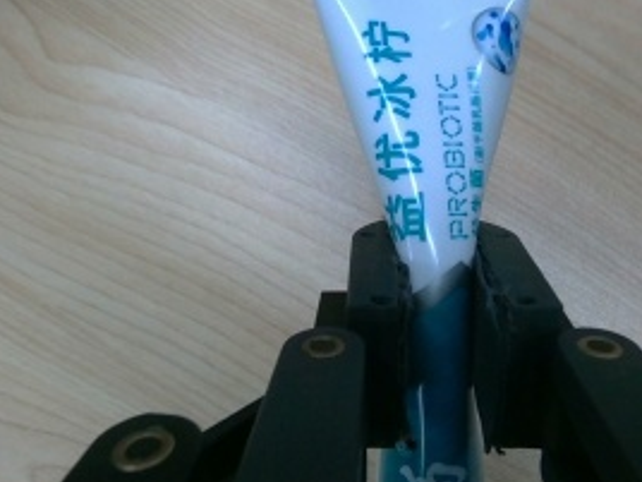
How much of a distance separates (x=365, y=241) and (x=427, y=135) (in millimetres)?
23

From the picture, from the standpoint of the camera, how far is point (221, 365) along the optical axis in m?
0.173

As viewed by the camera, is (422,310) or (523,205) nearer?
(422,310)

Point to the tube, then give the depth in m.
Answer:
(441, 99), 0.081 m

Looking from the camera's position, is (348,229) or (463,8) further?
(348,229)

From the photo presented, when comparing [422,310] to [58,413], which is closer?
[422,310]

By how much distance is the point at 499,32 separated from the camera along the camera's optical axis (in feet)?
0.260

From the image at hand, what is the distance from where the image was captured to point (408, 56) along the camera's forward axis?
0.264 ft

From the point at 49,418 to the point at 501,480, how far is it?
0.145 metres

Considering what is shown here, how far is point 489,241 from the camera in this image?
92 mm

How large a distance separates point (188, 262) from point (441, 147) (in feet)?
0.390

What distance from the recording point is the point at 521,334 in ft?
0.235

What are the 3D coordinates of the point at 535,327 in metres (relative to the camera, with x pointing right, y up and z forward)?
(0.031, -0.012, 0.071)

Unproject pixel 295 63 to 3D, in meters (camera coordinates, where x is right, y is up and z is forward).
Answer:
(-0.008, 0.063, 0.187)

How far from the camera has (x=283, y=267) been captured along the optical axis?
175 mm

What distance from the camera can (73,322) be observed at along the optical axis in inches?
7.27

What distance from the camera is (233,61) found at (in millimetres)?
191
